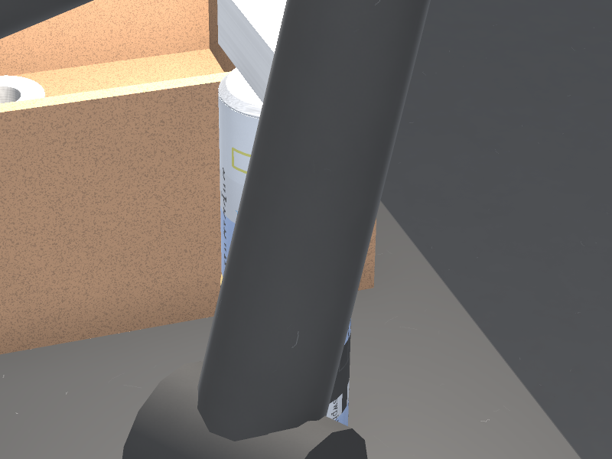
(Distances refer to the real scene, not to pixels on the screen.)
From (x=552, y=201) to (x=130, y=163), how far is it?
2088mm

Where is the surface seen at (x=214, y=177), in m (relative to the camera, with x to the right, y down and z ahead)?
(-0.056, -0.032, 1.084)

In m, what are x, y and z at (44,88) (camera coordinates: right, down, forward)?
(-0.208, -0.112, 1.398)

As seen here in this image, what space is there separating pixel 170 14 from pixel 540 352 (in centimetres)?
139.9

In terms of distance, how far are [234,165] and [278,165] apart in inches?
8.27

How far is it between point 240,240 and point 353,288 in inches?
2.04

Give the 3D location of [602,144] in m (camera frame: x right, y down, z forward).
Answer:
(0.549, -0.158, 3.252)

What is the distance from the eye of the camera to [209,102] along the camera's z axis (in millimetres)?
1055

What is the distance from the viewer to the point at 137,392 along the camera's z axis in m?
1.071

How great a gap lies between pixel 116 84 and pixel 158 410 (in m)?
0.686

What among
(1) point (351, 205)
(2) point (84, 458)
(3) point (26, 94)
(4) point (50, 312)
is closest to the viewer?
(1) point (351, 205)

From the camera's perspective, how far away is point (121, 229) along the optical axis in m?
1.082

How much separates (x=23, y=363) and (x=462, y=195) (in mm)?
2054

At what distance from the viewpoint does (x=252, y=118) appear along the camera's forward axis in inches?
35.20

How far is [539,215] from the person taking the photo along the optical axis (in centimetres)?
303.8

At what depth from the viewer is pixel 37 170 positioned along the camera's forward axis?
104.2 centimetres

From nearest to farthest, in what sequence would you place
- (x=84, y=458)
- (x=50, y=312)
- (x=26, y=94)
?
(x=84, y=458), (x=50, y=312), (x=26, y=94)

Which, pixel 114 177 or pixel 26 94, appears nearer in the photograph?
pixel 114 177

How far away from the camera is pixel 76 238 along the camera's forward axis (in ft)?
3.528

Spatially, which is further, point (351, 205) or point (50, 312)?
point (50, 312)

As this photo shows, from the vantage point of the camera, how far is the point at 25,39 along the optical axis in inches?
55.26

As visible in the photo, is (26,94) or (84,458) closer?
(84,458)

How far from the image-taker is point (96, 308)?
1107 mm
